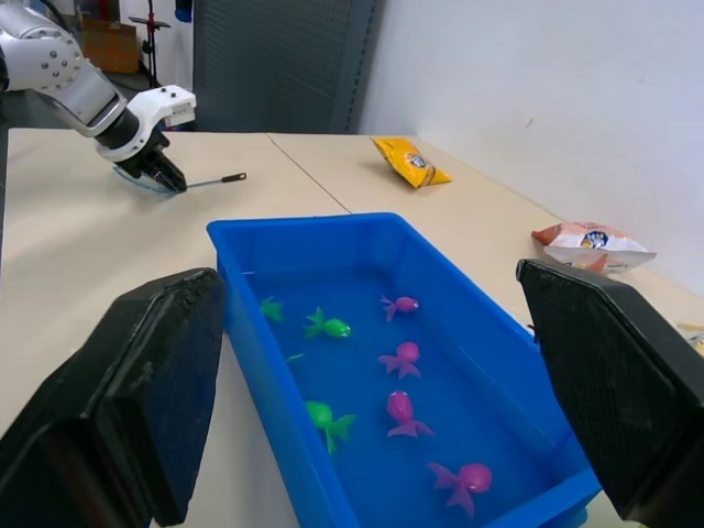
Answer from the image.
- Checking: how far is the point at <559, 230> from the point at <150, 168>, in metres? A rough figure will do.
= 0.52
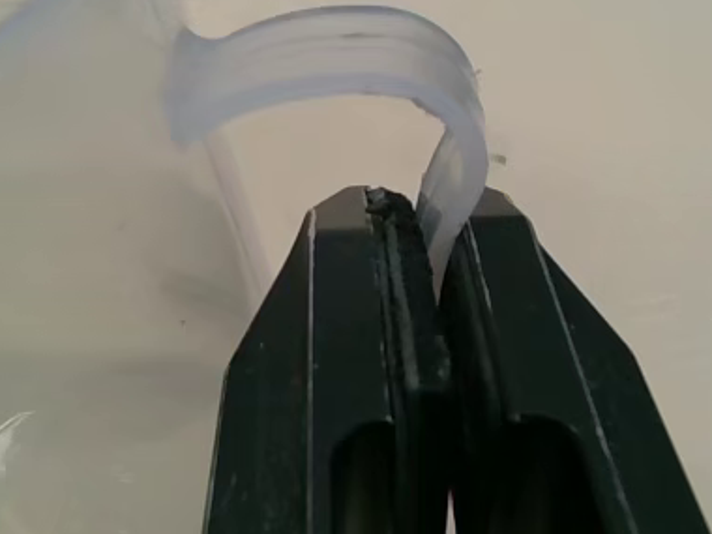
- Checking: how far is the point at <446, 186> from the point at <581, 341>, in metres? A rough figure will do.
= 0.02
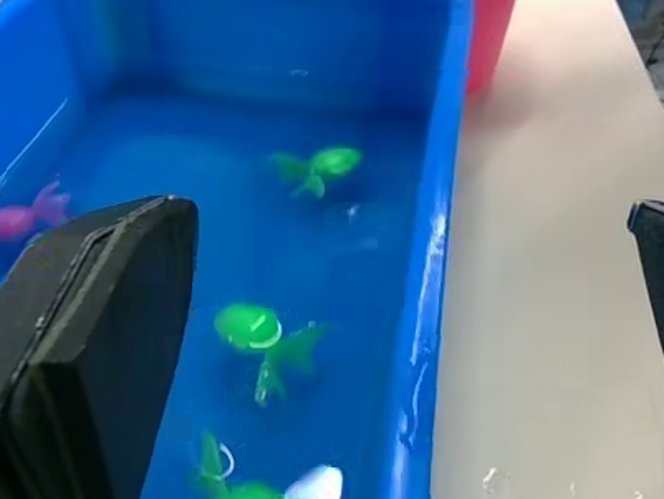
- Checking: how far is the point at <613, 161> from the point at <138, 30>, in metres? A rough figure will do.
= 0.26
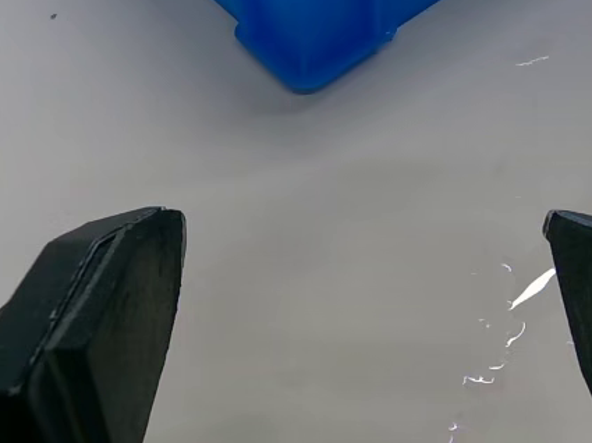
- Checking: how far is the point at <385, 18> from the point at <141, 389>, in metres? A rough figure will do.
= 0.18
